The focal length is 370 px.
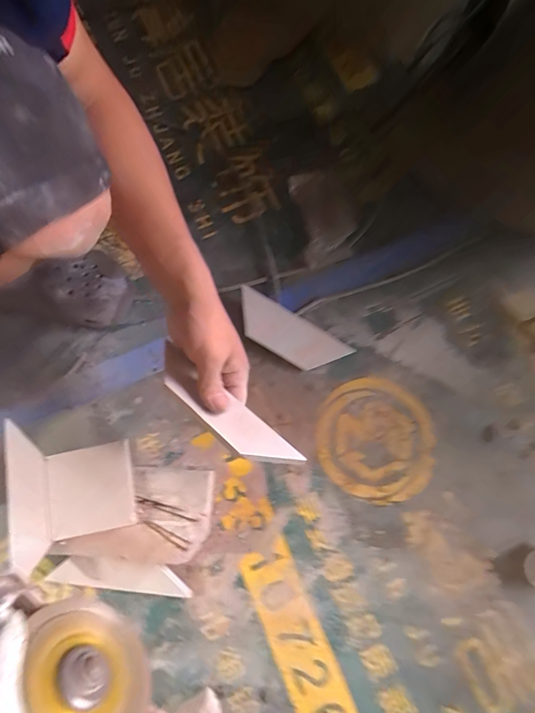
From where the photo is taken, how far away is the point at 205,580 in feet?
1.525

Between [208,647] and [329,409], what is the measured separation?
1.095ft

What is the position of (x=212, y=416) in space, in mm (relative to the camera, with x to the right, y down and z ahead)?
(-50, 55, 337)

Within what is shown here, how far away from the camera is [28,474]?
0.441 metres

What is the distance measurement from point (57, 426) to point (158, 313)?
0.685 feet

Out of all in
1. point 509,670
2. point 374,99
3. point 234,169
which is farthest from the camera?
point 374,99

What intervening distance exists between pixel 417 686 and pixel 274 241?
1.994ft

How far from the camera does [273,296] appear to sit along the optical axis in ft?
1.750

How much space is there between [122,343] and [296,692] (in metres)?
0.502

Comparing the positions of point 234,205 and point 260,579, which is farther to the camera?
point 234,205

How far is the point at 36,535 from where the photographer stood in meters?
0.424

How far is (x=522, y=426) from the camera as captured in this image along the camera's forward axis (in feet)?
1.662

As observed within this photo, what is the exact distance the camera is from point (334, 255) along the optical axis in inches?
22.86

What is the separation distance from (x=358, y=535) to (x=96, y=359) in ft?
1.432

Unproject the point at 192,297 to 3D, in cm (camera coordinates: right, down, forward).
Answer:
(-7.1, -5.7, 35.0)

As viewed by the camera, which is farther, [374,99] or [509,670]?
[374,99]

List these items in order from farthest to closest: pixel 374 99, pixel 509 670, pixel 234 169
pixel 374 99 > pixel 234 169 > pixel 509 670

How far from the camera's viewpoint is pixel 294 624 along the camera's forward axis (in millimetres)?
453

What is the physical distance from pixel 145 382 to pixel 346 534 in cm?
34.4

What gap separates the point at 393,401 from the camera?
20.15 inches

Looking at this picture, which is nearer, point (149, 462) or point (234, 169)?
point (149, 462)

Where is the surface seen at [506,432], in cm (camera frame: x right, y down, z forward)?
(33.0, 10.5, 50.4)

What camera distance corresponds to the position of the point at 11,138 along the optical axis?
17.2 centimetres
